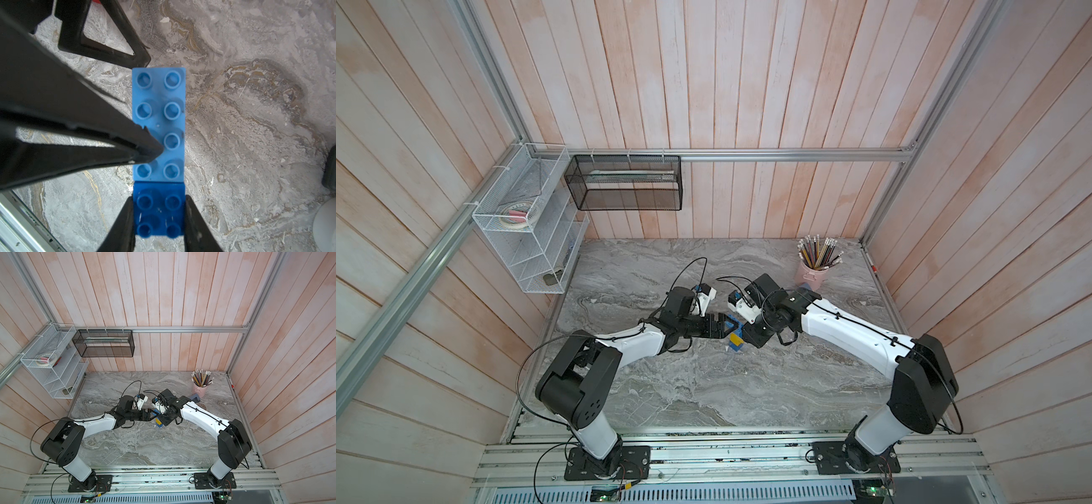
line length the light blue oblong brick @ (172, 81) to the light blue block @ (173, 97) - 1 cm.
line length the surface at (247, 10) to the surface at (240, 194) - 24 cm.
line length the surface at (182, 190) to the dark blue square brick @ (157, 214) - 2 cm.
line length the surface at (248, 236) to the surface at (181, 79) - 25 cm.
line length the surface at (301, 107) to the surface at (171, 206) - 22 cm.
